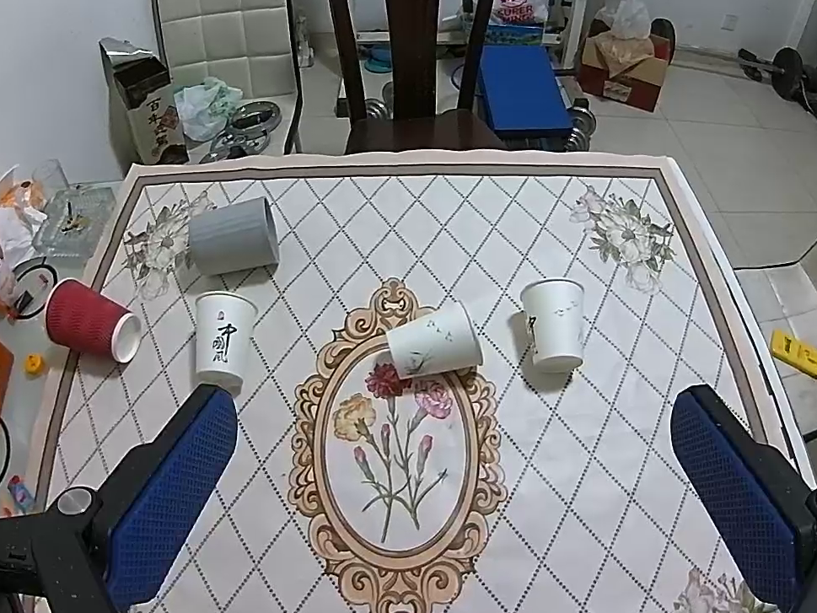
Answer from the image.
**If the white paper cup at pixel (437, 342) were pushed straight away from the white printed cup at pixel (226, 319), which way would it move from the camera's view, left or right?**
Right

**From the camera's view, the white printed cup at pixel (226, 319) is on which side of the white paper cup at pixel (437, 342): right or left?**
Left

